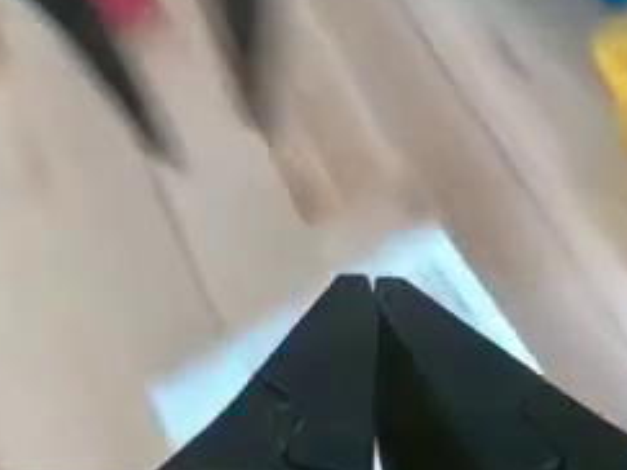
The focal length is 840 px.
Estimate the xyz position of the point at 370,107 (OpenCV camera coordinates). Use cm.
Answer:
(2.3, -5.2, 33.6)

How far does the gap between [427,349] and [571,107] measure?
0.26 metres

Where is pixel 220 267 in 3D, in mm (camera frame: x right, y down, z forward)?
(-36, 12, 322)

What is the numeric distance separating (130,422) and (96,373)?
2.4 cm

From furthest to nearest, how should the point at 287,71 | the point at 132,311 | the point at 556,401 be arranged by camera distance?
the point at 287,71 > the point at 132,311 > the point at 556,401

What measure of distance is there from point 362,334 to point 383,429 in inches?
0.48

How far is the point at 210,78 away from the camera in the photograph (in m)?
0.36

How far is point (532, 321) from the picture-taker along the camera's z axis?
29.2 cm

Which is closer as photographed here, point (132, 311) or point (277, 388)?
point (277, 388)

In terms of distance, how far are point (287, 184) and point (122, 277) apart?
0.07 meters

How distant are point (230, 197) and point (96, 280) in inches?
2.43

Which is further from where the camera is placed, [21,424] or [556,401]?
[21,424]

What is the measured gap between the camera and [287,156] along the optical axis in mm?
335

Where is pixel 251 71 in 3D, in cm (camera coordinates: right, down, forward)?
(-1.6, -4.3, 21.7)

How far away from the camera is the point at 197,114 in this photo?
350 mm

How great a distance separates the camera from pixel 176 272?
32.5 centimetres

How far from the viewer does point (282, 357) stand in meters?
0.08

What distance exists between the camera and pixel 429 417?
7.8cm

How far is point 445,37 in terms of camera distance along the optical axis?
34.1 centimetres

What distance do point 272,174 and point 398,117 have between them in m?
0.06

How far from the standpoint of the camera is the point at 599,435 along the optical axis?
6.7cm

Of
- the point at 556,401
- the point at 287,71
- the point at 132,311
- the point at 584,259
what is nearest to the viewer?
the point at 556,401

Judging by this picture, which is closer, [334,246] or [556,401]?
[556,401]
